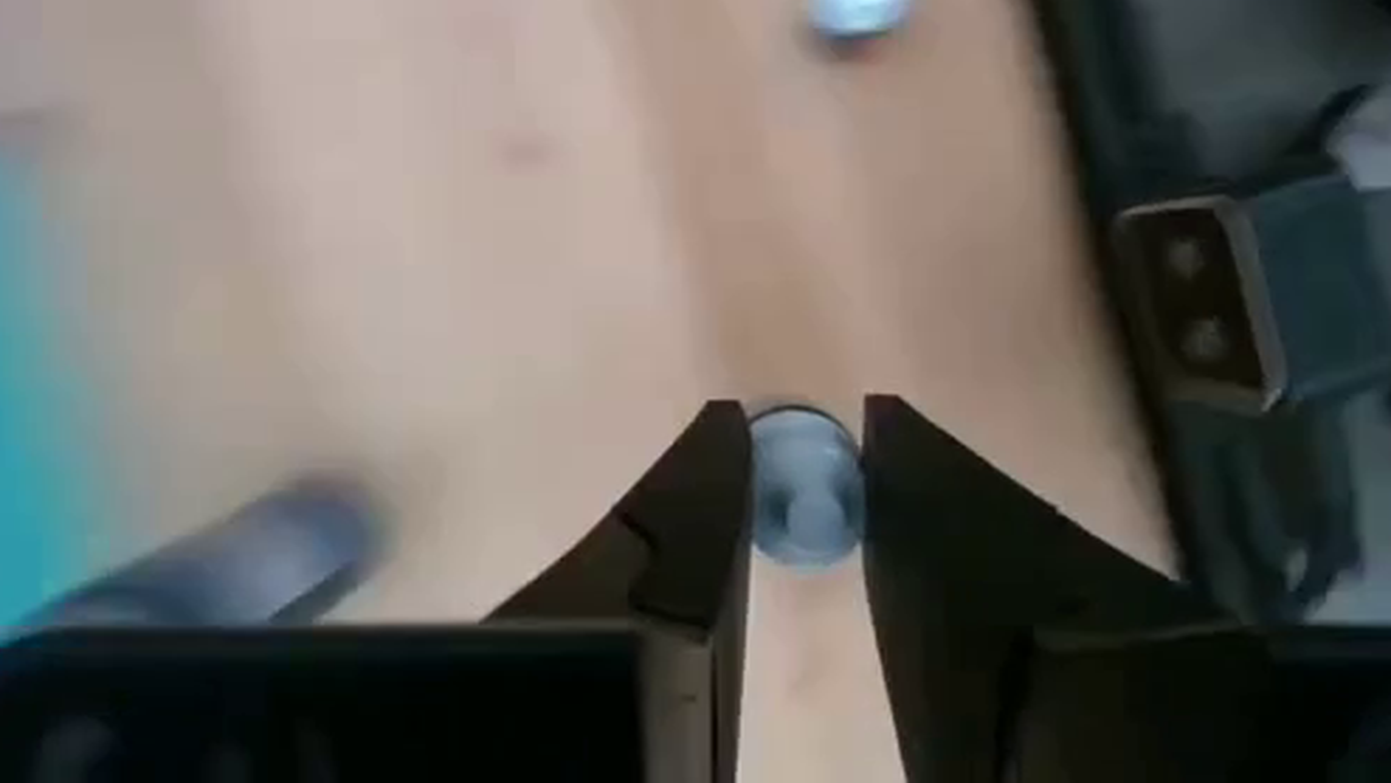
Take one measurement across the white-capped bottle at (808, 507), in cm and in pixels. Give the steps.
Physical size ~ 1.9 cm
Opposite edges: (806, 406), (810, 566)
Size in the image = sqrt((810 - 806)**2 + (566 - 406)**2) = 160 px
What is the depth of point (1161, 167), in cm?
21.6
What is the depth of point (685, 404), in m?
0.226
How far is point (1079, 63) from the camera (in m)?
0.218
